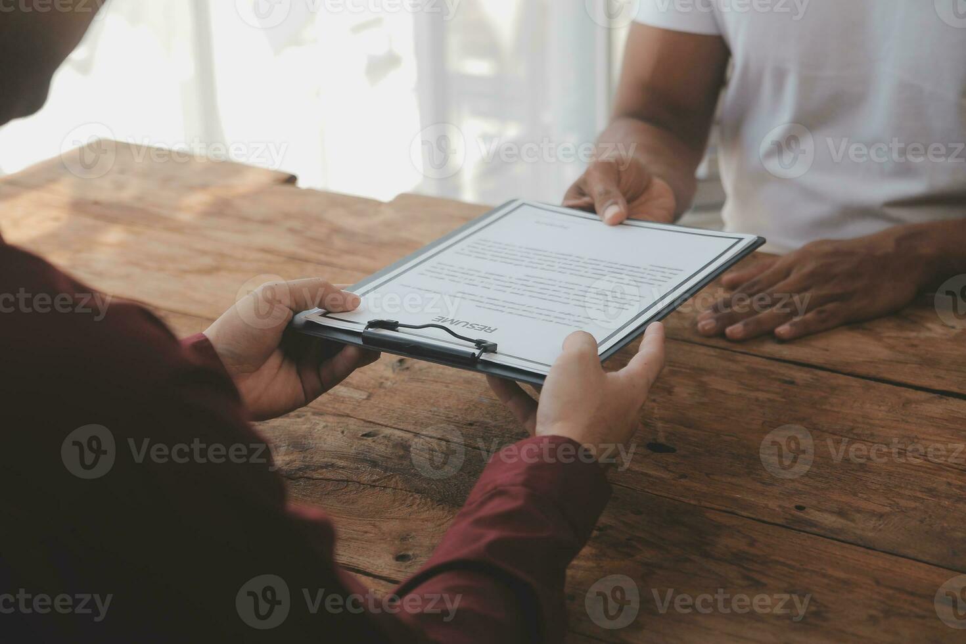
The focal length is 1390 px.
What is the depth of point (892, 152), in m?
1.43
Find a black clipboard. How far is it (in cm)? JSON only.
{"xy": [468, 344], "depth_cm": 100.2}
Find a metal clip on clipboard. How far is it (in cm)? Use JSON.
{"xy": [423, 347], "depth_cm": 99.7}
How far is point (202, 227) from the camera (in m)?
1.43
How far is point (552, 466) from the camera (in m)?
0.92
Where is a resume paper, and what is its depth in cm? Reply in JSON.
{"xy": [539, 282], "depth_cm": 110.8}
